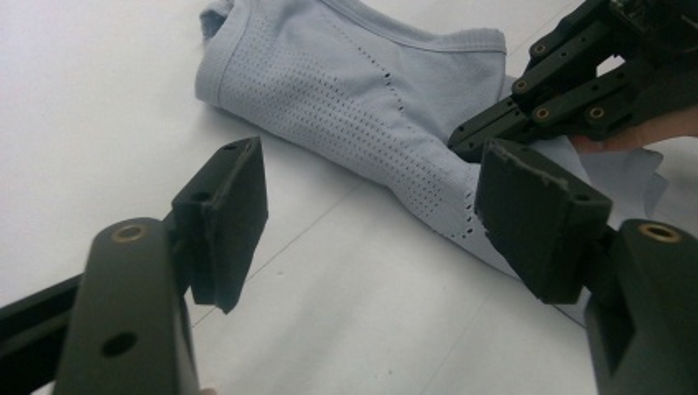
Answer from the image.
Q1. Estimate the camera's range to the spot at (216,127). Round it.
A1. The distance from the camera to the spot at (216,127) comes out to 21 cm.

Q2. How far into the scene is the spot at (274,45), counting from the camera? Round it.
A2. The depth at the spot at (274,45) is 20 cm.

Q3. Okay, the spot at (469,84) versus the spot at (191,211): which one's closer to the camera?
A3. Between the spot at (469,84) and the spot at (191,211), the one closer to the camera is the spot at (191,211).

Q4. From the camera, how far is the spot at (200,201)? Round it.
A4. The estimated depth of the spot at (200,201) from the camera is 8 cm.

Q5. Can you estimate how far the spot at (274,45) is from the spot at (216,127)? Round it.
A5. The real-world distance between the spot at (216,127) and the spot at (274,45) is approximately 6 cm.

